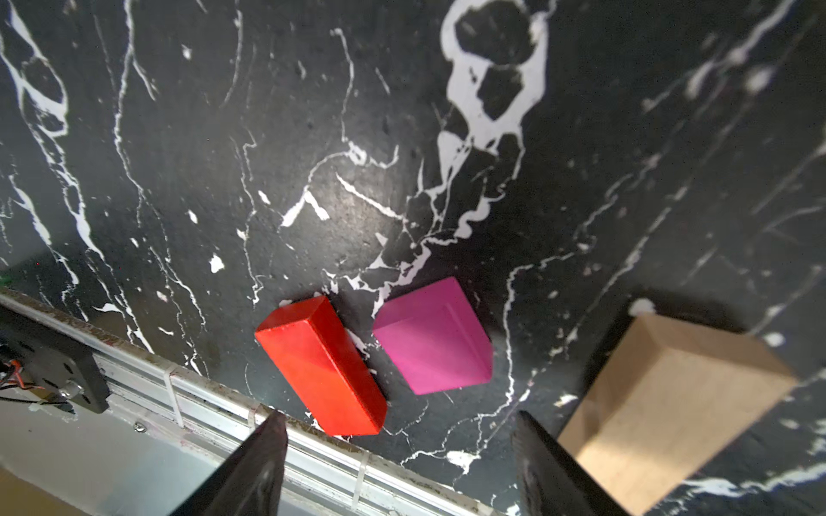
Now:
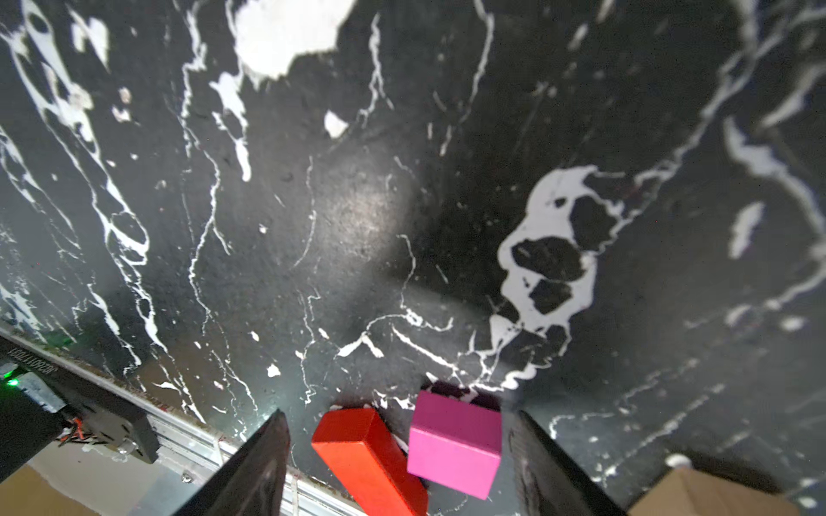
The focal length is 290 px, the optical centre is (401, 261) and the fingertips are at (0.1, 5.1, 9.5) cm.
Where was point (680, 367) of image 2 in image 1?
[640, 170]
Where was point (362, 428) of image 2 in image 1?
[309, 309]
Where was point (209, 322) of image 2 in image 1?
[143, 206]
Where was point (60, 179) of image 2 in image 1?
out of view
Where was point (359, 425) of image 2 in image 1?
[306, 307]
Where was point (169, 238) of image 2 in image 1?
[88, 88]
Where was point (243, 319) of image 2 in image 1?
[178, 194]
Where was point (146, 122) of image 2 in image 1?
out of view
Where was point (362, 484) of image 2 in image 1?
[311, 381]
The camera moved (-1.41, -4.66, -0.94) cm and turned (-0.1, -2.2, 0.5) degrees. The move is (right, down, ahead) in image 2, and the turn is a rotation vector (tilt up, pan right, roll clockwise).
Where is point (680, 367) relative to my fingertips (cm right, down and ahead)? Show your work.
Same point in image 1: (640, 170)
Lens distortion: small
Corrected for the turn = (640, 170) rotated by (0.1, 2.2, -0.5) degrees = (659, 164)
Disparity in y = 164 - 367 = -203 px
Pixels from centre = 164 - 261 = -97 px
Depth = (focal length · move down - pixels from centre · move ahead) / disparity = (290 · (-4.66) - (-97) · (-0.94)) / (-203) = (-1351.4 - 91.18) / (-203) = -1442.58 / (-203) = 7.1 cm
Right of the camera ≈ 6.9 cm
Down from the camera ≈ 2.4 cm
From the fingertips = (right, down, depth) - fingertips = (6.9, 2.4, 7.1) - (0.1, 5.1, 9.5) = (6.8, -2.7, -2.4) cm
Between the fingers? no
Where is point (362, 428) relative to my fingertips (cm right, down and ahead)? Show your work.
Same point in image 1: (309, 309)
Lens distortion: small
Corrected for the turn = (309, 309) rotated by (0.1, 2.2, -0.5) degrees = (322, 309)
Disparity in y = 309 - 428 = -119 px
Pixels from centre = 309 - 261 = 48 px
Depth = (focal length · move down - pixels from centre · move ahead) / disparity = (290 · (-4.66) - 48 · (-0.94)) / (-119) = (-1351.4 - (-45.12)) / (-119) = -1306.28 / (-119) = 11.0 cm
Right of the camera ≈ -1.4 cm
Down from the camera ≈ 6.0 cm
From the fingertips = (right, down, depth) - fingertips = (-1.4, 6.0, 11.0) - (0.1, 5.1, 9.5) = (-1.5, 0.9, 1.5) cm
Between the fingers? maybe
